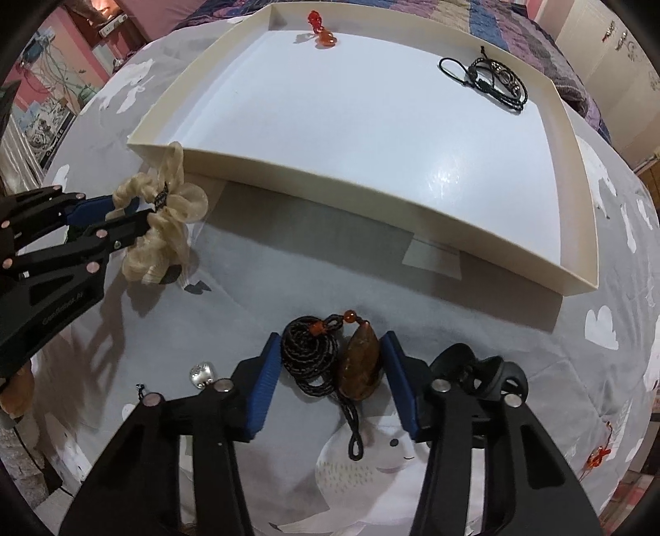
Estimate how far from the lens the spot at (424, 327) is. Answer in cm.
12.5 cm
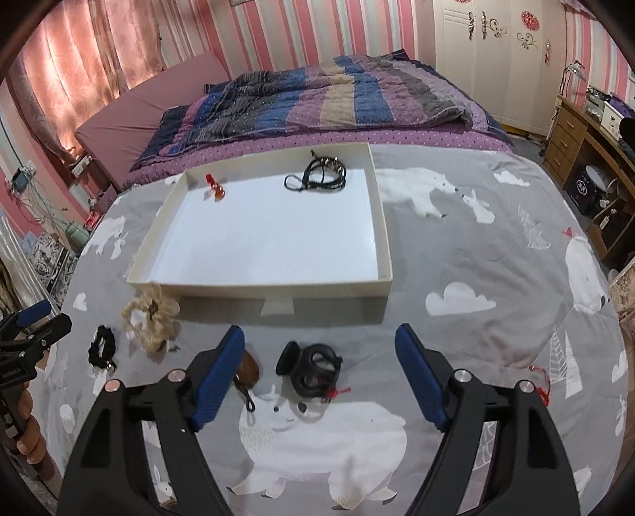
Estimate how far from the lens the spot at (131, 210) is. Answer in cm.
41.9 cm
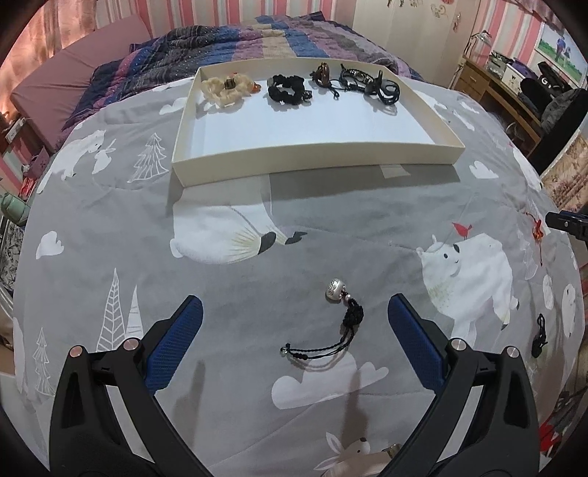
Estimate how far from the lens the spot at (397, 53) is. Answer in cm.
173.0 cm
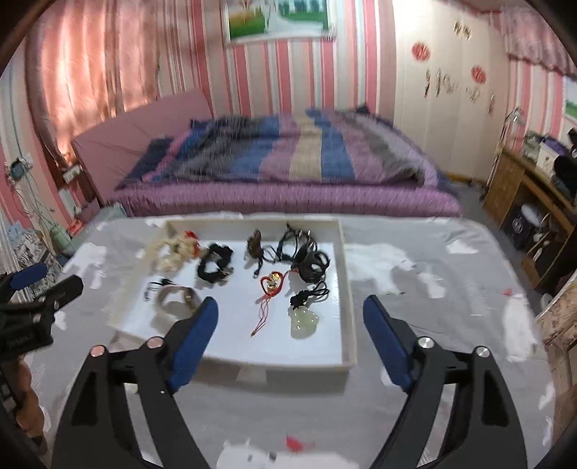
Estimate how far from the lens the spot at (119, 117) is. Answer in cm.
118.1 cm
